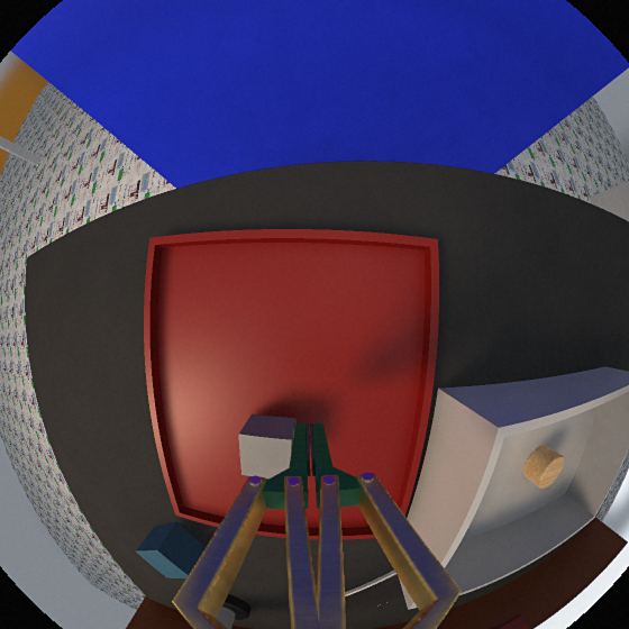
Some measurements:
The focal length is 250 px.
Q1. What's the camera's distance to pixel (410, 139) in m? Format: JSON
A1. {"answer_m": 0.523}

Q2. Which has more distance from the camera: the phone located at (372, 588) or the block located at (266, 445)? Format: JSON
A2. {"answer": "phone"}

Q3. Based on this photo, what's the distance between the cylinder located at (544, 466) and the bin located at (474, 455) in m? Format: JSON
A3. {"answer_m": 0.156}

Q4. How far do you reckon the tray located at (289, 357) is from the block located at (266, 445) in m? Format: JSON
A4. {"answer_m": 0.061}

Q5. How far from the camera would you say the tray located at (289, 357) is in m? Format: JSON
A5. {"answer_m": 0.171}

Q6. Tell me how far it is between pixel (399, 371) and the phone located at (372, 588). I need it in m. Format: JSON
A6. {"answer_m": 0.294}

Q7. Quick check: how far is pixel (448, 427) from pixel (379, 554) in m? Format: JSON
A7. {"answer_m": 0.183}

Q8. How far from pixel (383, 147) is pixel (456, 509) in m? Format: JSON
A8. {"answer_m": 0.754}

